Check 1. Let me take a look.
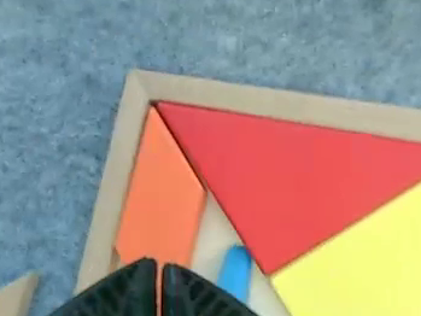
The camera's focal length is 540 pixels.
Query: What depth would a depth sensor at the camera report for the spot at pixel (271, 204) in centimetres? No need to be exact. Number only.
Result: 17
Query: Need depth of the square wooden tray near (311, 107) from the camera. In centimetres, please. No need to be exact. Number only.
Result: 17
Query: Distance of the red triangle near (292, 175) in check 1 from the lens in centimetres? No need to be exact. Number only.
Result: 17
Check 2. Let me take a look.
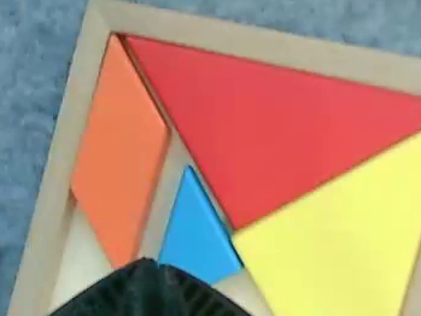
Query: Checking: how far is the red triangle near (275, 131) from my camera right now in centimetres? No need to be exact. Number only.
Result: 15
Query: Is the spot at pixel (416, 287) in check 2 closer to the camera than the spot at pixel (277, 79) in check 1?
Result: Yes.
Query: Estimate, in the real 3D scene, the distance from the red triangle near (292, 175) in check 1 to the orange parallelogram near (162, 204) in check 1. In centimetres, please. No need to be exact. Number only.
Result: 4
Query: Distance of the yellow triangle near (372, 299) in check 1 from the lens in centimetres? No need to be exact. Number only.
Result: 16
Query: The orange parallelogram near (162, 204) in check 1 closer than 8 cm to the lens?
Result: No.
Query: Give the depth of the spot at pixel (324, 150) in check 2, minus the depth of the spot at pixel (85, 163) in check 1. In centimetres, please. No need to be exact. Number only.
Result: -4
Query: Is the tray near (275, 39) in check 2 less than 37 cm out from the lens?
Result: Yes.
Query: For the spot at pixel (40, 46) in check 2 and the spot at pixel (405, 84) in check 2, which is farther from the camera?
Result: spot at pixel (40, 46) in check 2
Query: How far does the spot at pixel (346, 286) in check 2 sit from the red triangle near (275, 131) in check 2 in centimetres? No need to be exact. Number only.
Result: 5
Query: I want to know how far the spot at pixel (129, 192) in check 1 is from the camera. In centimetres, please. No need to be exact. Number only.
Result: 18
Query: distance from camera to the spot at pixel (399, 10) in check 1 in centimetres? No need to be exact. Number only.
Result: 18
